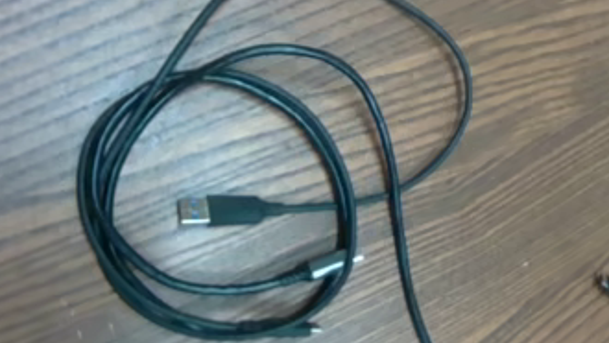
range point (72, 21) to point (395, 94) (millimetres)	157
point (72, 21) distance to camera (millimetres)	290
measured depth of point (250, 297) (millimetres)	304
